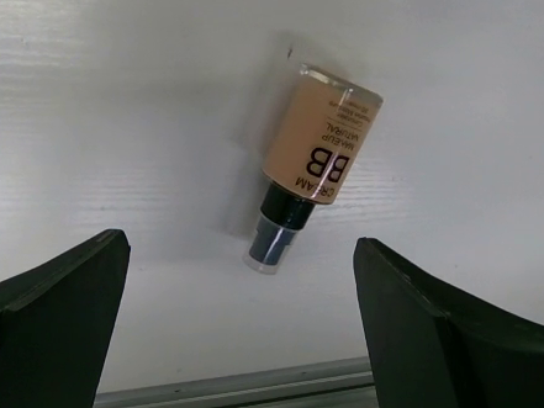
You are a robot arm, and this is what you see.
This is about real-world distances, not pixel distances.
Euclidean point (74, 374)–point (384, 70): 18.7 centimetres
camera range to point (487, 16): 23.5 centimetres
point (74, 374) distance to camera: 11.1 centimetres
point (238, 206) camera distance: 23.9 centimetres
depth to point (226, 260): 25.0 centimetres
point (490, 115) camera range: 25.9 centimetres
point (384, 70) depth from viewpoint: 23.1 centimetres
